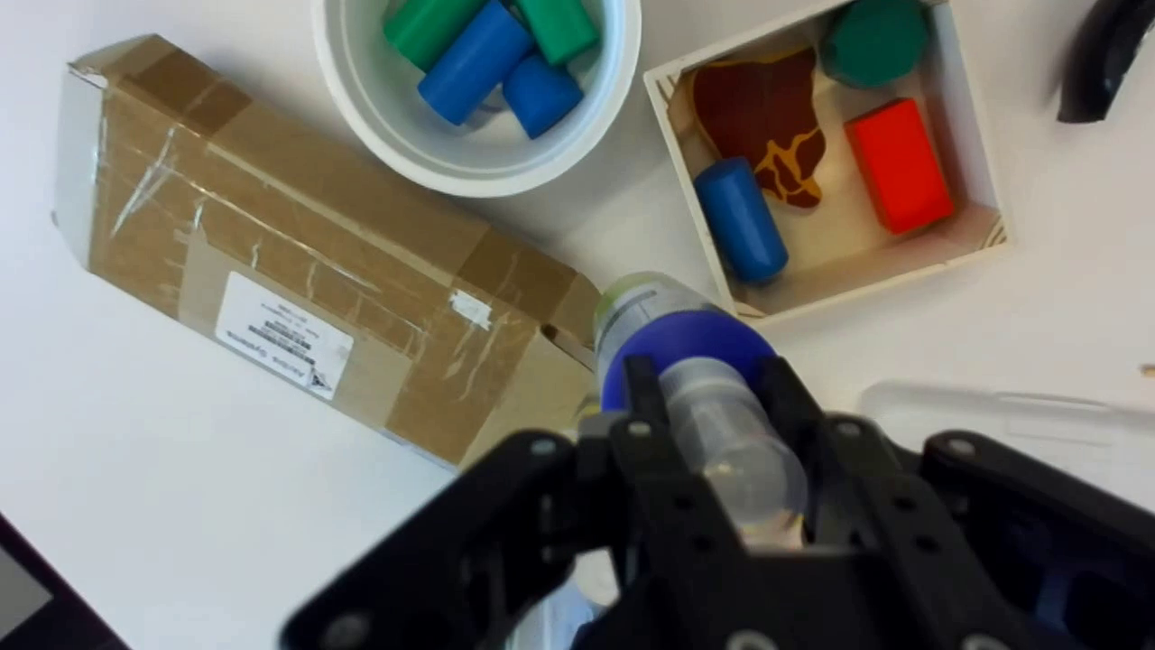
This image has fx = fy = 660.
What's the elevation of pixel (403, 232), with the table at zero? Relative to the table, the height of pixel (403, 232) is 6.1 cm.
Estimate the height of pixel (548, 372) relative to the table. Measured up from the table, pixel (548, 372) is at 6.4 cm.
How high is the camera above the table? The lens's height over the table is 38.4 cm.
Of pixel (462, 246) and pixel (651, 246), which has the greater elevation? The one that's higher is pixel (462, 246).
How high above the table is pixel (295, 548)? Measured up from the table, pixel (295, 548) is at 0.0 cm.
